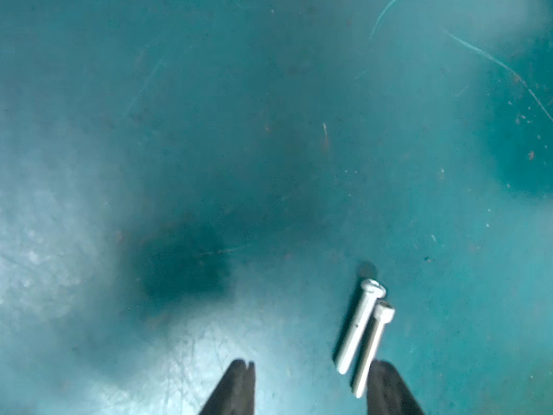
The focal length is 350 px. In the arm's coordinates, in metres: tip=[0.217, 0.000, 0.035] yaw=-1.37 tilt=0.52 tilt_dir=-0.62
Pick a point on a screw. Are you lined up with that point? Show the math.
Screw: at (382, 314)
Where the gripper would land: (282, 332)
Offset right in the image ≈ 0.038 m
Offset up in the image ≈ 0.000 m
Image right, in the arm's axes = (cos(yaw), sin(yaw)) = (cos(-1.37), sin(-1.37)) = (0.199, -0.980)
Image up, in the arm's axes = (-sin(yaw), cos(yaw)) = (0.980, 0.199)
Move = offset right · image right + offset up · image up = 0.038 · (0.199, -0.980) + 0.000 · (0.980, 0.199) = (0.008, -0.037) m
Target = tip + move = (0.217, 0.000) + (0.008, -0.037) = (0.225, -0.037) m
Length of the move = √(0.008² + (-0.037)²) = 0.038 m
Lined up (within 0.02 m)? 0.038 ≥ 0.02, so no
